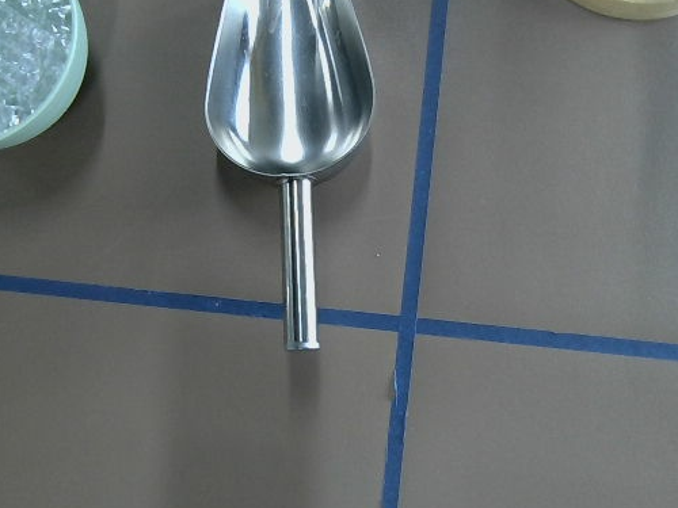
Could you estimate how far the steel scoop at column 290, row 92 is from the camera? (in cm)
Its depth is about 37.6 centimeters.
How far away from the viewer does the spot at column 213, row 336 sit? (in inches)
Roughly 15.3 inches.
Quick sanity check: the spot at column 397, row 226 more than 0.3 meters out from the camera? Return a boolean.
True
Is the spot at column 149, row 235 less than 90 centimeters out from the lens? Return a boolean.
True
